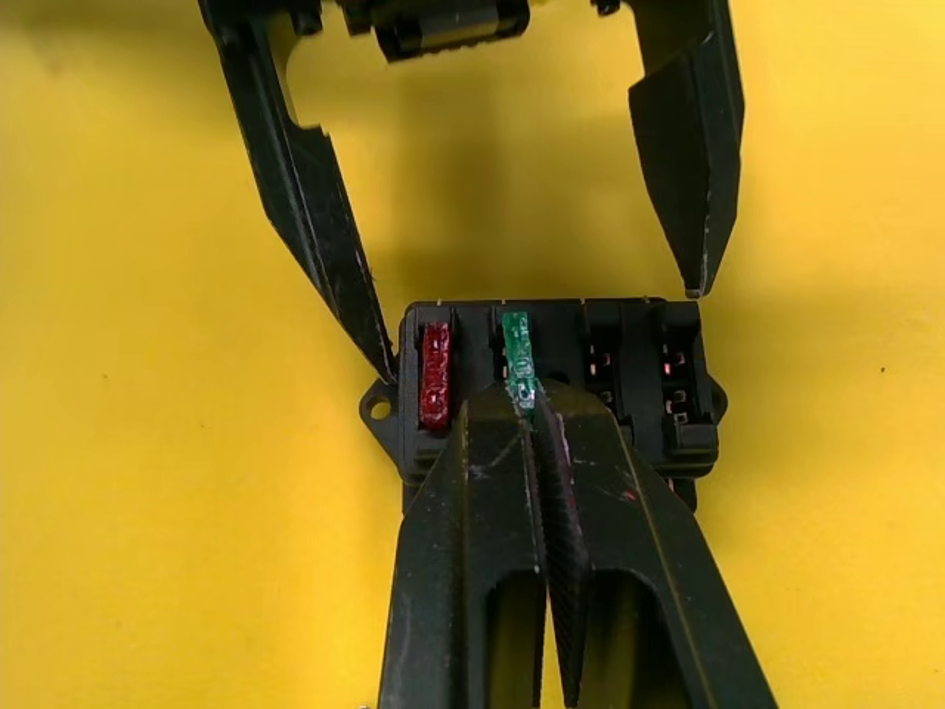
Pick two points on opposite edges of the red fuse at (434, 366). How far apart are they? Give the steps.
Physical size ≈ 2.2 cm
Edges: (434, 324), (434, 429)
Apparent size = 429 - 324 = 105 px
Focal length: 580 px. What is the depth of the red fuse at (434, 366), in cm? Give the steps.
Depth = focal length × physical size / apparent size = 580 × 2.2 / 105 = 12.2 cm
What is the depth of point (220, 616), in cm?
13.3
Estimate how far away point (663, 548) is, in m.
0.061
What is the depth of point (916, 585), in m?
0.132
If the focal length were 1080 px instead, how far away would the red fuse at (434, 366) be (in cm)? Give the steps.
Depth = focal length × physical size / apparent size = 1080 × 2.2 / 105 = 22.6 cm
